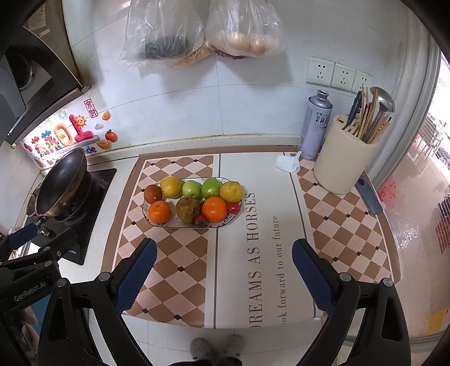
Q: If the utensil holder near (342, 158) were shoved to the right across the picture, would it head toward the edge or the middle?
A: the edge
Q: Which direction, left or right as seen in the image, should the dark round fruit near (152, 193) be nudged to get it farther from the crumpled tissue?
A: left
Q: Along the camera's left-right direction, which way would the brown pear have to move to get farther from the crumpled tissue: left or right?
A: left
